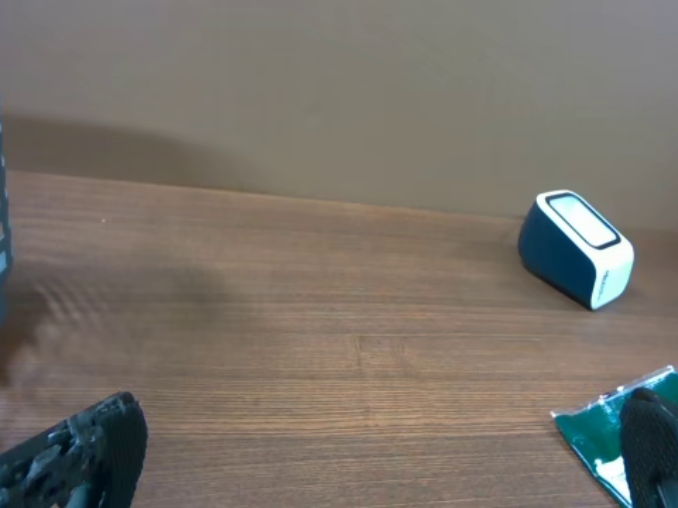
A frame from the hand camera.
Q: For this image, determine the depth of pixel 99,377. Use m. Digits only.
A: 0.322
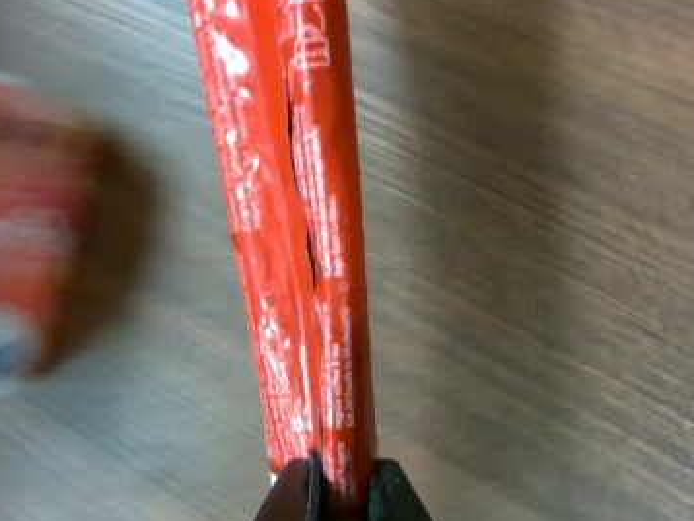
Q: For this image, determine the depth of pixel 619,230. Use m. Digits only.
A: 0.124
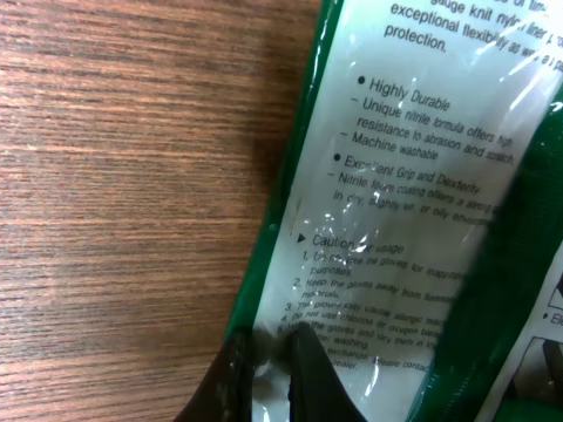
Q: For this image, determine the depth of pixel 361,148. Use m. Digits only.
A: 0.085
